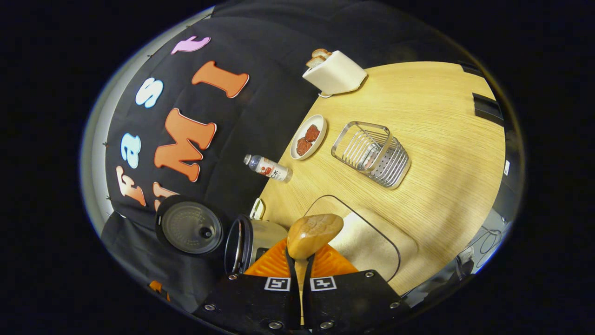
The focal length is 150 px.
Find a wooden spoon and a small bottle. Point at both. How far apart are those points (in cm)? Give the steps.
Wooden spoon: pixel (314, 234), depth ≈ 9.0 cm
Small bottle: pixel (268, 168), depth ≈ 54.0 cm
Offset in the image plane ≈ 13.2 cm
Depth offset = 54.0 - 9.0 = 45.0 cm
Total distance = √(offset in the image plane² + depth offset²) = √(13.2² + 45.0²) = 46.9 cm
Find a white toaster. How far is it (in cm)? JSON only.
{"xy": [333, 72], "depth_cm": 36.9}
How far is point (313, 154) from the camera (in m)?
0.54
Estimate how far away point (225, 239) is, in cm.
38.9
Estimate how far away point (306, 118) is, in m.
0.75
